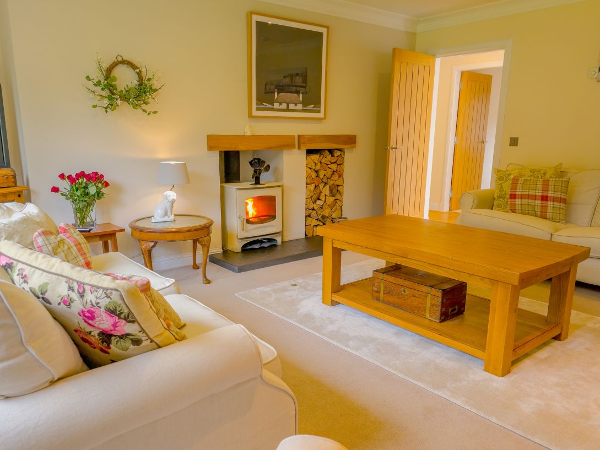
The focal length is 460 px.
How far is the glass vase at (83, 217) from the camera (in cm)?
339.1
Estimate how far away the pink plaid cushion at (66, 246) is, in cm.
213.9
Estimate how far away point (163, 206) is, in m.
3.709
